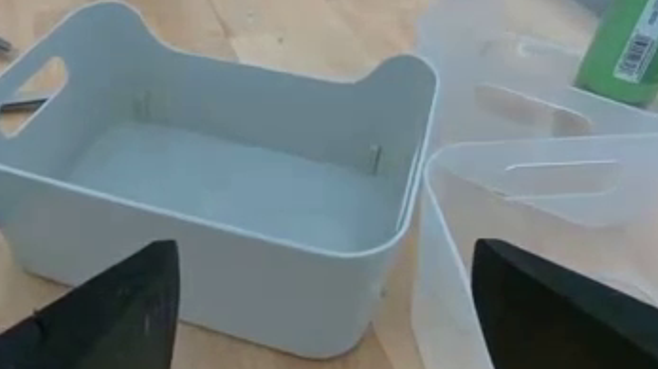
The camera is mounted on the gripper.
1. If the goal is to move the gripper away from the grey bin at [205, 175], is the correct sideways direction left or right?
right
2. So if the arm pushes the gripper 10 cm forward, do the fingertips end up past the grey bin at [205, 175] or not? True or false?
False
